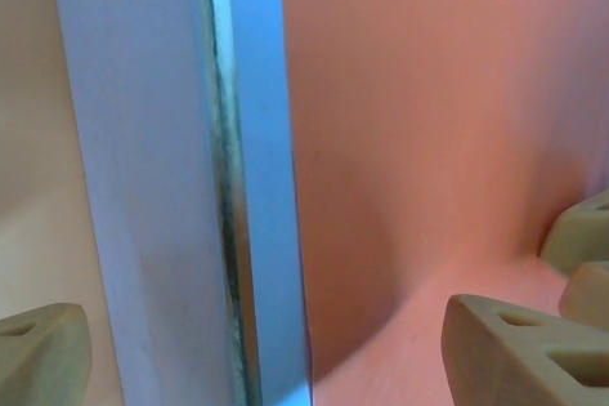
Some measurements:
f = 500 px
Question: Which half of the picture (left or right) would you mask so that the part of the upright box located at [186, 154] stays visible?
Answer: right

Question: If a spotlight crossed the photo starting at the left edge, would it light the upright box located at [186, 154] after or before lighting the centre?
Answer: before

